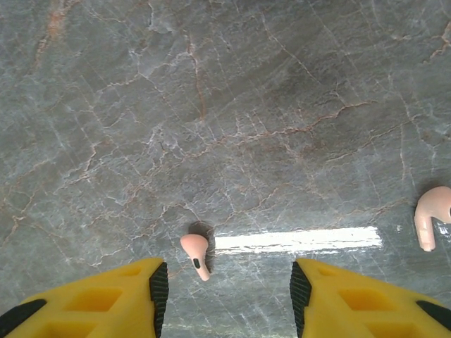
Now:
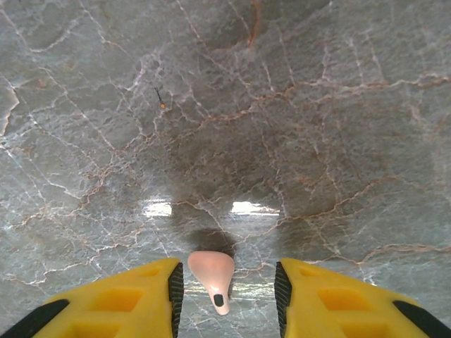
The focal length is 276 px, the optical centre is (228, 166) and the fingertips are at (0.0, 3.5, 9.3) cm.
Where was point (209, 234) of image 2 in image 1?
[193, 225]
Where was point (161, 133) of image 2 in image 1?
[164, 165]
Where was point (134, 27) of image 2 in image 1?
[149, 114]
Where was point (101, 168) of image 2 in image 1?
[134, 186]
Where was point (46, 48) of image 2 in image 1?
[109, 126]
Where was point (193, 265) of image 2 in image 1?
[185, 246]
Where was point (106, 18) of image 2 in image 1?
[137, 111]
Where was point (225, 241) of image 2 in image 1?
[202, 229]
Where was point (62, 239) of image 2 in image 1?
[112, 232]
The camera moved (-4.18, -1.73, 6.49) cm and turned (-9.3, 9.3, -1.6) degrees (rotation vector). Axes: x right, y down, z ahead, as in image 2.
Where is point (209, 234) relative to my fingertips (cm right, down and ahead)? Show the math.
In image 1: (193, 225)
Lens distortion: small
With the camera's turn undone = (193, 225) rotated by (9.3, -9.3, 1.6) degrees = (146, 179)
Parallax in x = 146 − 209 = -63 px
Pixels from centre = 146 − 228 = -82 px
Depth = (focal length × move right − pixels from centre × move ahead) ÷ parallax = (276 × (-4.18) − (-82) × 6.49) ÷ (-63) = (-1153.68 − (-532.18)) ÷ (-63) = -621.5 ÷ (-63) = 9.9 cm
Right of the camera = (x − centre x) × depth ÷ focal length = (209 − 228) × 9.9 ÷ 276 = -0.7 cm
Down from the camera = (y − centre y) × depth ÷ focal length = (234 − 166) × 9.9 ÷ 276 = 2.4 cm
Offset = (right, down, depth) − fingertips = (-0.7, 2.4, 9.9) − (0.0, 3.5, 9.3) = (-0.7, -1.1, 0.6) cm
Is that point where the fingertips would close? maybe
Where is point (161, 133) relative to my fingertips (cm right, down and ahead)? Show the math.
In image 1: (164, 165)
Lens distortion: small
With the camera's turn undone = (164, 165) rotated by (9.3, -9.3, 1.6) degrees = (114, 116)
Parallax in x = 114 − 161 = -47 px
Pixels from centre = 114 − 228 = -114 px
Depth = (focal length × move right − pixels from centre × move ahead) ÷ parallax = (276 × (-4.18) − (-114) × 6.49) ÷ (-47) = (-1153.68 − (-739.86)) ÷ (-47) = -413.82 ÷ (-47) = 8.8 cm
Right of the camera = (x − centre x) × depth ÷ focal length = (161 − 228) × 8.8 ÷ 276 = -2.1 cm
Down from the camera = (y − centre y) × depth ÷ focal length = (133 − 166) × 8.8 ÷ 276 = -1.1 cm
Offset = (right, down, depth) − fingertips = (-2.1, -1.1, 8.8) − (0.0, 3.5, 9.3) = (-2.1, -4.6, -0.5) cm
Is that point where the fingertips would close? no
